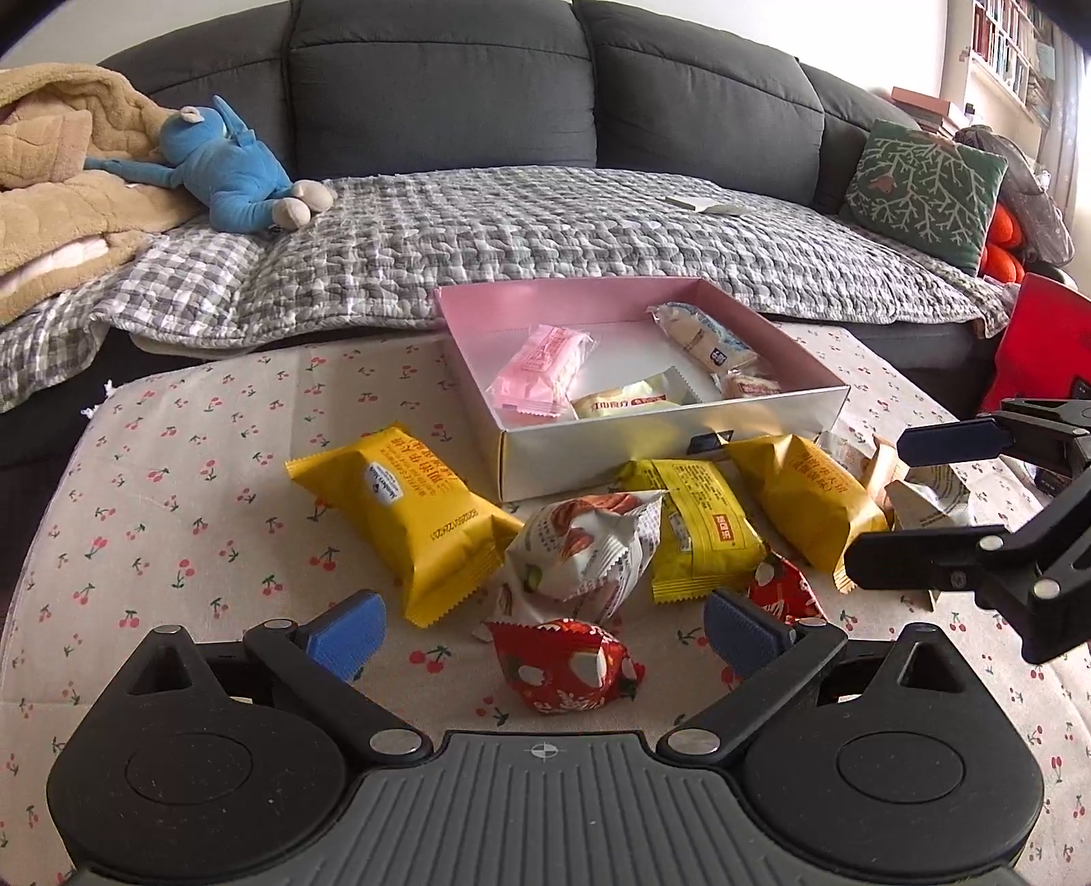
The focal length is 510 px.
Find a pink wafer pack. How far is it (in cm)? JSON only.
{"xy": [542, 368], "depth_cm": 31.6}
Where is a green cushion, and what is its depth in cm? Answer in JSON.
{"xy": [924, 192], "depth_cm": 79.5}
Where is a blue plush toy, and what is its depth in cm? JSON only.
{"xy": [224, 172], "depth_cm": 49.6}
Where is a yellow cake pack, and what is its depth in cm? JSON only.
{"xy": [408, 510], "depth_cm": 21.1}
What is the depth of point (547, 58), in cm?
73.6
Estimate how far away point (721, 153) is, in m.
0.870
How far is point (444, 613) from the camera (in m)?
0.198
